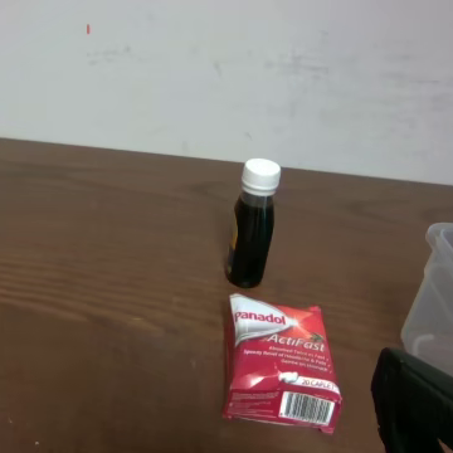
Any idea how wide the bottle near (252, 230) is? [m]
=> 0.031
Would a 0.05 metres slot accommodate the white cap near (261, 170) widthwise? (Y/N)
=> Y
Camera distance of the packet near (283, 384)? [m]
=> 0.248
